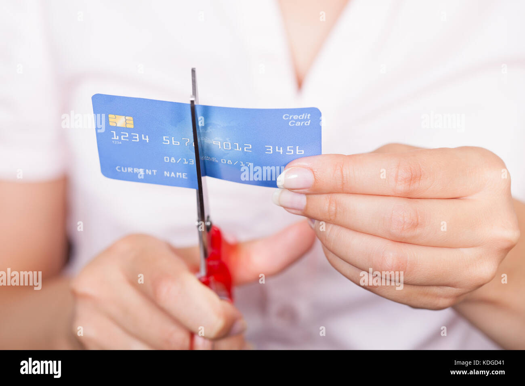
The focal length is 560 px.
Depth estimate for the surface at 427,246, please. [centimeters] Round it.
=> About 21 cm.
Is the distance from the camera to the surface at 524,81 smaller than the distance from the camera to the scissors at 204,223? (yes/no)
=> No.
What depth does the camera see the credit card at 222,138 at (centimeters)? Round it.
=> About 20 cm.
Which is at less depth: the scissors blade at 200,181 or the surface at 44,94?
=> The scissors blade at 200,181.
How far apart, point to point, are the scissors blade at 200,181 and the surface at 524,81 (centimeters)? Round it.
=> About 17 cm.
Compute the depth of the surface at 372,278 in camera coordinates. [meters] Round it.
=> About 0.22 m.
